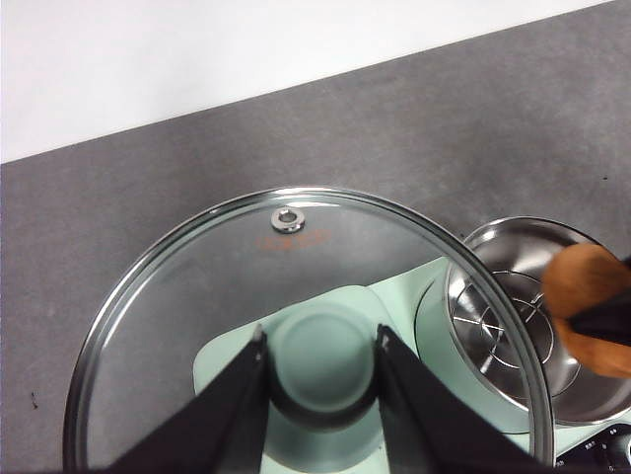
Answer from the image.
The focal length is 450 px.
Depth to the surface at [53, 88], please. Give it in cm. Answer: I'd say 46.4 centimeters.
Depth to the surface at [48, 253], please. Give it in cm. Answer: I'd say 47.1 centimeters.
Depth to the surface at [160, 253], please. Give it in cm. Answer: I'd say 16.3 centimeters.
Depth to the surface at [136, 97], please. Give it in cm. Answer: I'd say 51.9 centimeters.
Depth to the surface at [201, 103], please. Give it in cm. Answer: I'd say 56.9 centimeters.
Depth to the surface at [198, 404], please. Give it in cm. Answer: I'd say 8.4 centimeters.
